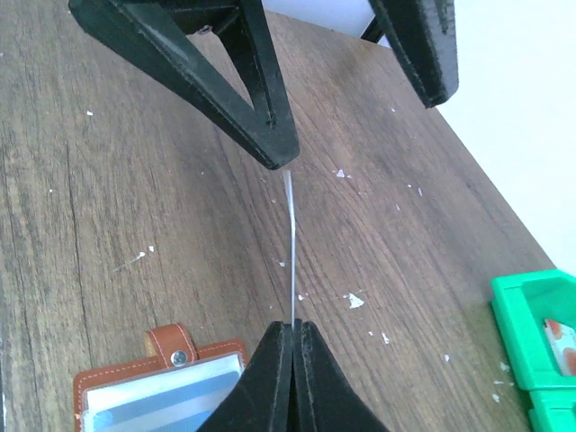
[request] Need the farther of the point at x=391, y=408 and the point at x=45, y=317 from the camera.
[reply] point at x=391, y=408
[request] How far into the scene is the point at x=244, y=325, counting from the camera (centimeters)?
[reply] 26.2
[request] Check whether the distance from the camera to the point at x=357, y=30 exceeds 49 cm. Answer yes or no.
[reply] Yes.
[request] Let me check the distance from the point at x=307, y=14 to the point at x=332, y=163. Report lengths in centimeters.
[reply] 43.5
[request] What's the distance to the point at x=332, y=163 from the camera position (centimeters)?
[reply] 43.0
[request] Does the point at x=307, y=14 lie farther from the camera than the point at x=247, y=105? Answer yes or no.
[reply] Yes.
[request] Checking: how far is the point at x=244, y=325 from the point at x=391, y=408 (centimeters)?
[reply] 14.0
